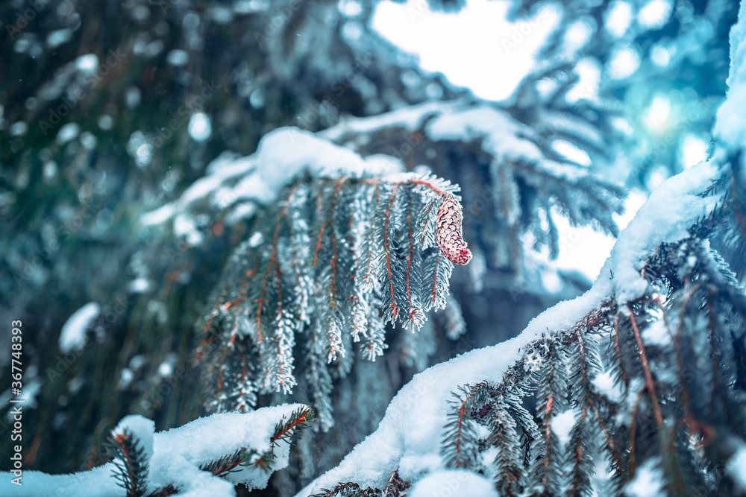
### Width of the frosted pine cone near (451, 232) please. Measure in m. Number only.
0.032

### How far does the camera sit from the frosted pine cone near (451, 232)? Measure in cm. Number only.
53.8

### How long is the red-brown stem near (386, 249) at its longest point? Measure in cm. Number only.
18.7

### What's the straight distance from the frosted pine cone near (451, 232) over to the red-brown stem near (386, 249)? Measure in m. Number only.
0.116

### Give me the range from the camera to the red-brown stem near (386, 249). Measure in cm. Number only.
62.1

